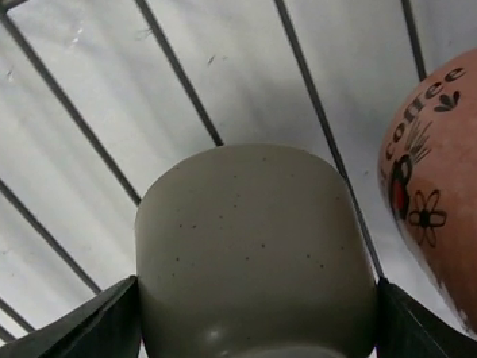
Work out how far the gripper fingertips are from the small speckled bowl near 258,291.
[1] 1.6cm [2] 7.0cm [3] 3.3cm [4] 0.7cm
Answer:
[3]
